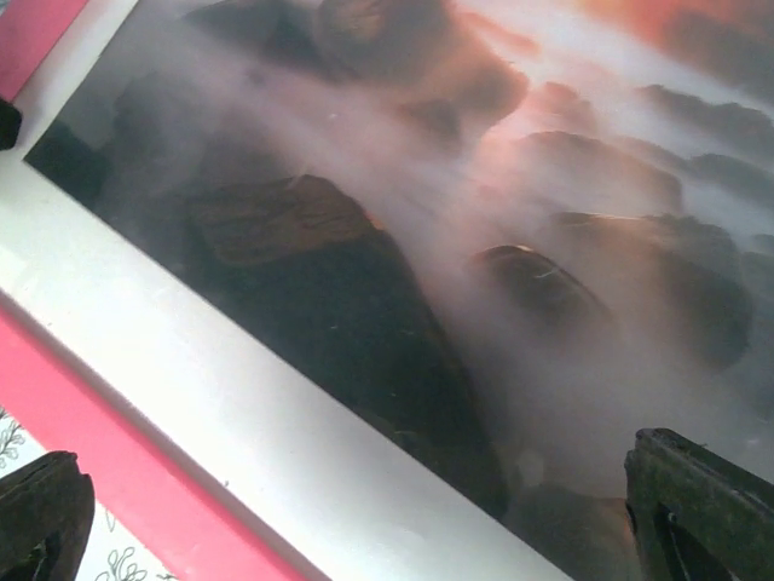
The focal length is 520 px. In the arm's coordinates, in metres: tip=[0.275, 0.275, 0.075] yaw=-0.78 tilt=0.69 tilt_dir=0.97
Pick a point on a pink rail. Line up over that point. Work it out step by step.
Pink rail: at (138, 484)
Where the gripper would land: (369, 457)
Error right in the picture ≈ -0.071 m
Error up in the picture ≈ -0.008 m
Picture right, in the arm's axes = (cos(yaw), sin(yaw)) = (cos(-0.78), sin(-0.78)) = (0.711, -0.703)
Picture up, in the arm's axes = (-sin(yaw), cos(yaw)) = (0.703, 0.711)
Move = error right × picture right + error up × picture up = -0.071 × (0.711, -0.703) + (-0.008) × (0.703, 0.711) = (-0.056, 0.044) m
Goal = tip + move = (0.275, 0.275) + (-0.056, 0.044) = (0.219, 0.319) m
Length of the move = √((-0.056)² + 0.044²) = 0.071 m
Lined up before the move (within 0.02 m)? 0.071 ≥ 0.02, so no
